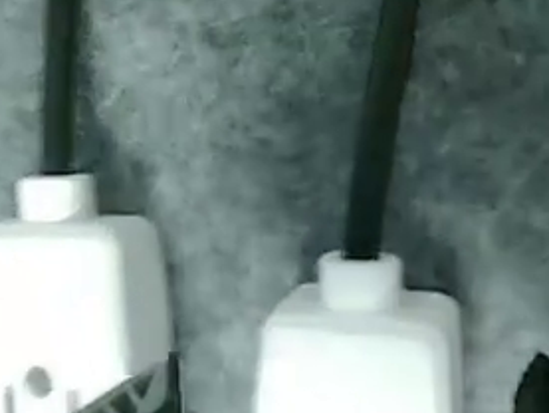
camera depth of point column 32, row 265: 14.4 centimetres
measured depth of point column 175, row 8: 14.1 centimetres
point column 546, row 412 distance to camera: 11.1 centimetres
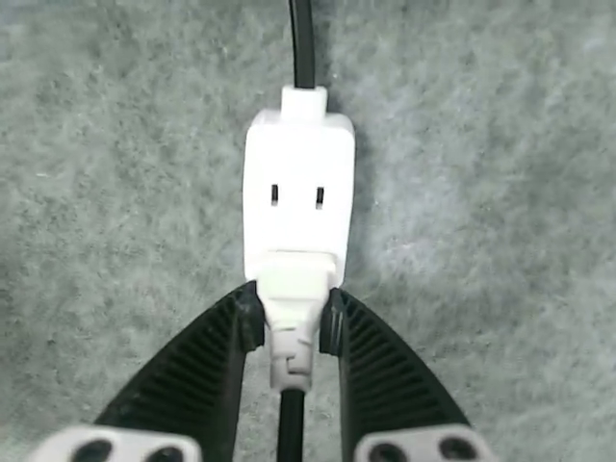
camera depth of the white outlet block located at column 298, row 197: 11.9 centimetres
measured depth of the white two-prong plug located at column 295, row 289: 12.3 centimetres
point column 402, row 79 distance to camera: 12.3 centimetres
